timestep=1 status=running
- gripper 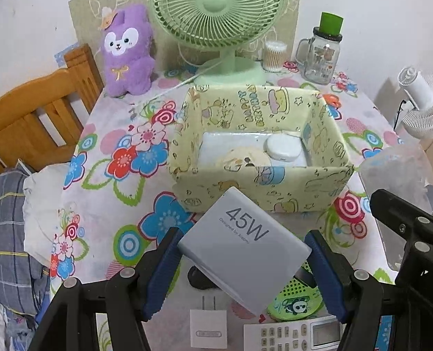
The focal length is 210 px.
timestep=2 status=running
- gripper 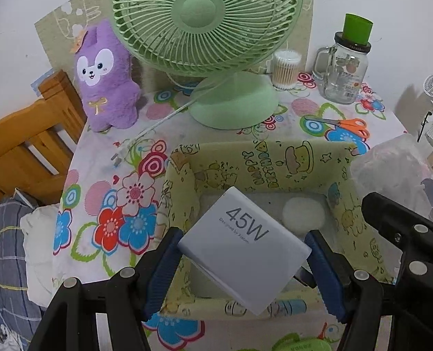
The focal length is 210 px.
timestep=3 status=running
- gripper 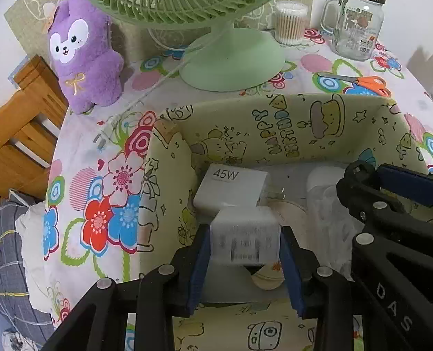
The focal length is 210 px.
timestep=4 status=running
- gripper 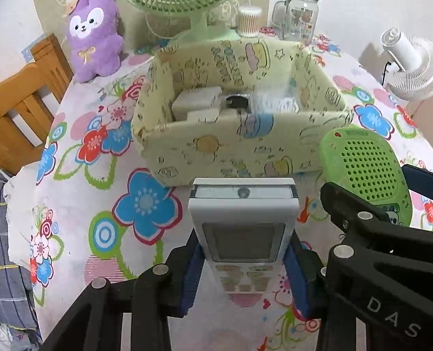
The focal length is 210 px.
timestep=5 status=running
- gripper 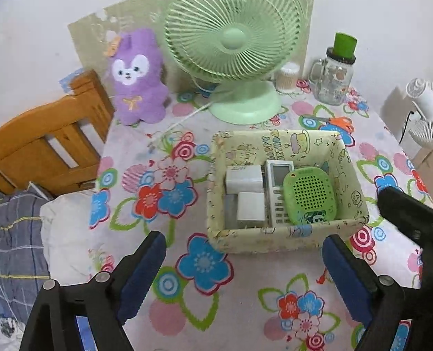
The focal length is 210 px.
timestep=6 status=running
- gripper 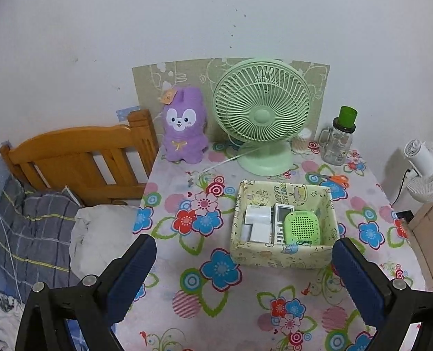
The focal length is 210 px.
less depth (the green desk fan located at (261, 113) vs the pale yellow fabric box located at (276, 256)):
the pale yellow fabric box
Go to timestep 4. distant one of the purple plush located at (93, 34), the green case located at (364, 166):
the purple plush
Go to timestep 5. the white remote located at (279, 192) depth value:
0.297 meters
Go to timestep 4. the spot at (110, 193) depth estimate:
0.248 meters
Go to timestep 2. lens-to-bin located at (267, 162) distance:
0.220 meters
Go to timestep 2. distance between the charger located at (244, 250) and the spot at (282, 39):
0.238 meters
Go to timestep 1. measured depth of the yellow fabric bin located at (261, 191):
0.218 meters
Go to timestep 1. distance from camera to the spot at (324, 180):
0.198 meters
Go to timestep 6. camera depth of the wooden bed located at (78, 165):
0.765 meters
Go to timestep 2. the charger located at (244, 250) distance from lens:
0.099 meters
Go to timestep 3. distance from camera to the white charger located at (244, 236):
0.106 meters
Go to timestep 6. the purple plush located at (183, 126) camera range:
0.584 meters
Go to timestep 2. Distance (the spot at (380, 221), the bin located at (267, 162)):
0.146 meters
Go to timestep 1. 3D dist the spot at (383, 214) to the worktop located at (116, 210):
0.319 meters
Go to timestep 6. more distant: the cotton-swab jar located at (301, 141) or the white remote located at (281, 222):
the cotton-swab jar
